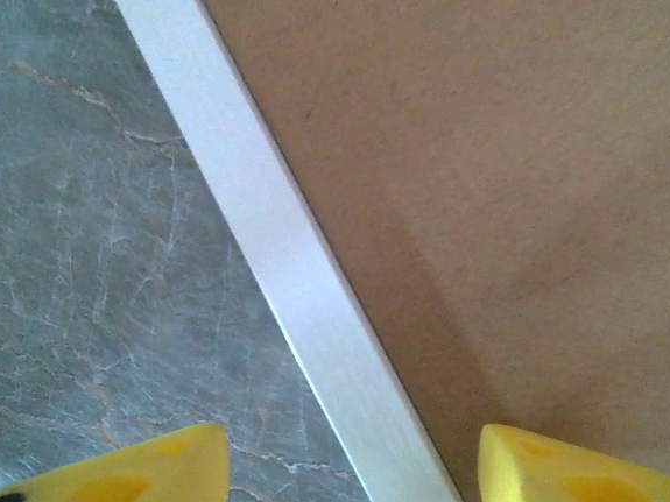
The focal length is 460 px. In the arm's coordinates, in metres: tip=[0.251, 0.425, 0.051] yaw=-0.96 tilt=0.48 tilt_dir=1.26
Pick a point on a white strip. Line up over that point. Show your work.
White strip: at (427, 497)
Going straight down, the gripper lands at: (374, 419)
Error right in the picture ≈ 0.013 m
Error up in the picture ≈ -0.018 m
Picture right, in the arm's axes = (cos(yaw), sin(yaw)) = (cos(-0.96), sin(-0.96)) = (0.574, -0.819)
Picture up, in the arm's axes = (-sin(yaw), cos(yaw)) = (0.819, 0.574)
Move = error right × picture right + error up × picture up = 0.013 × (0.574, -0.819) + (-0.018) × (0.819, 0.574) = (-0.007, -0.021) m
Goal = tip + move = (0.251, 0.425) + (-0.007, -0.021) = (0.244, 0.404) m
Length of the move = √((-0.007)² + (-0.021)²) = 0.022 m
Lined up before the move (within 0.02 m)? 0.022 ≥ 0.02, so no
